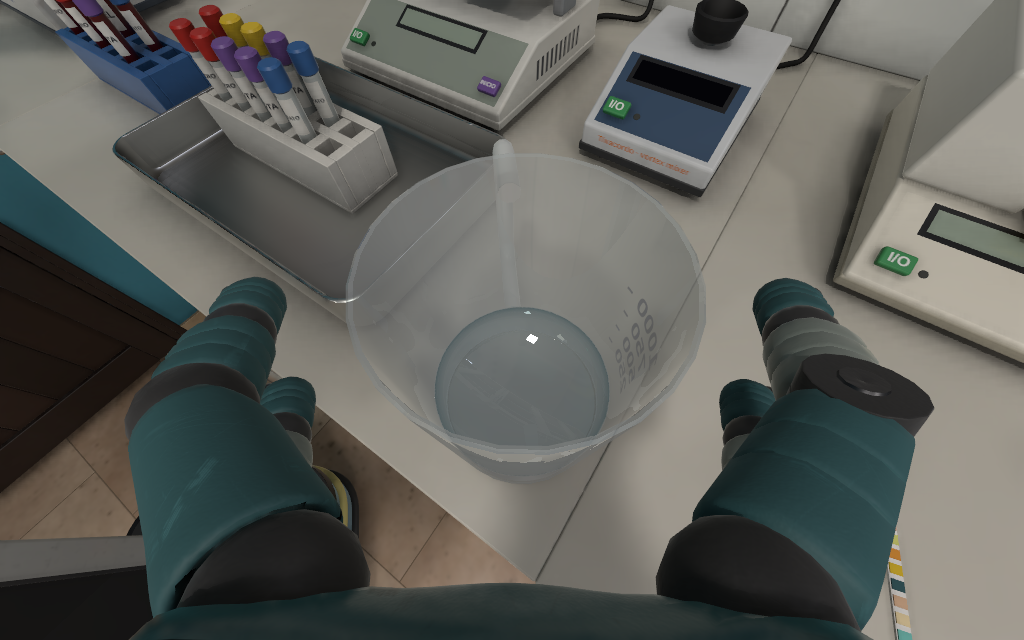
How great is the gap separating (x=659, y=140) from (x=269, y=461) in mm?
351

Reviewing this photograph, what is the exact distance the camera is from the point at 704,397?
0.811 ft

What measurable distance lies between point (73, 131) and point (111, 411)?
47.74 inches

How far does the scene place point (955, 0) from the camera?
14.19 inches

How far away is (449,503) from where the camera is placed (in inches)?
8.64

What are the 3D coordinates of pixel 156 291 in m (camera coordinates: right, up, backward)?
(-1.068, 0.086, -1.113)

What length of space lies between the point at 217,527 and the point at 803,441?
75 millimetres

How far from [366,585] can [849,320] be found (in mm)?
352

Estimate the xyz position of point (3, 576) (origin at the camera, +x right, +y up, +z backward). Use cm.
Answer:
(-66.4, -33.5, -48.4)

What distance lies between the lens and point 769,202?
330 millimetres

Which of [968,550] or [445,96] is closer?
[968,550]

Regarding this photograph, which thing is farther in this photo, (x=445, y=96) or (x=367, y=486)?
(x=367, y=486)

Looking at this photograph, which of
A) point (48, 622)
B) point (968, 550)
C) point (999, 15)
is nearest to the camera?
point (968, 550)

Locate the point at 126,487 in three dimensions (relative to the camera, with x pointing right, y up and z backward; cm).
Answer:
(-110.6, -48.0, -106.2)

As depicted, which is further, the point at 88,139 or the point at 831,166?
the point at 88,139

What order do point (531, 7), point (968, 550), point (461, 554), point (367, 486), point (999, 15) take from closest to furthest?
point (968, 550) < point (999, 15) < point (531, 7) < point (461, 554) < point (367, 486)

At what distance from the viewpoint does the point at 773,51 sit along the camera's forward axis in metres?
0.320

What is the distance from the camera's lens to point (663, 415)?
0.794 feet

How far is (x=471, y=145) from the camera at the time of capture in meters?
0.346

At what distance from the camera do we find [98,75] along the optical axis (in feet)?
1.417

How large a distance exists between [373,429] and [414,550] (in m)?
0.926

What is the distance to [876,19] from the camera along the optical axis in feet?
1.304

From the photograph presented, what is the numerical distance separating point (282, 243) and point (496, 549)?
28.8cm
